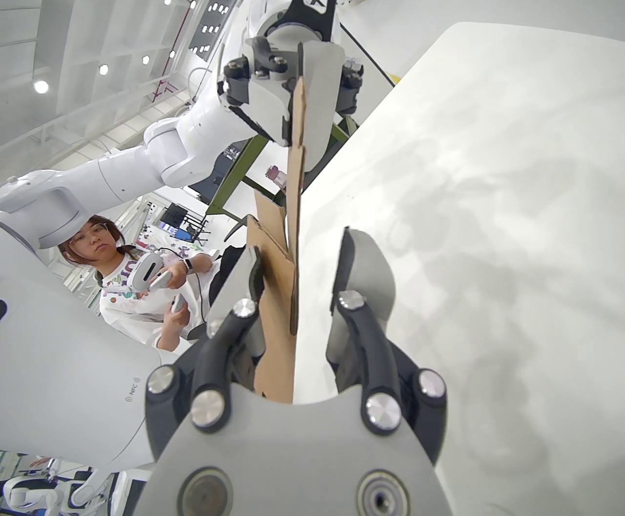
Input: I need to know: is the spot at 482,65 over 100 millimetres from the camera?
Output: Yes
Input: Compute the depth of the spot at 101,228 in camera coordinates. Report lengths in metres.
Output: The spot at 101,228 sits about 0.819 metres away.
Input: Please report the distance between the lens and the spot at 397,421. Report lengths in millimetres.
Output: About 53 millimetres from the camera.
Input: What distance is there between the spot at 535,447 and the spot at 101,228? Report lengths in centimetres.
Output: The distance is about 115.0 centimetres.
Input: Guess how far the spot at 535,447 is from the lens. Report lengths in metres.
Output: About 0.129 metres from the camera.
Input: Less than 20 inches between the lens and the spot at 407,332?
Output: Yes
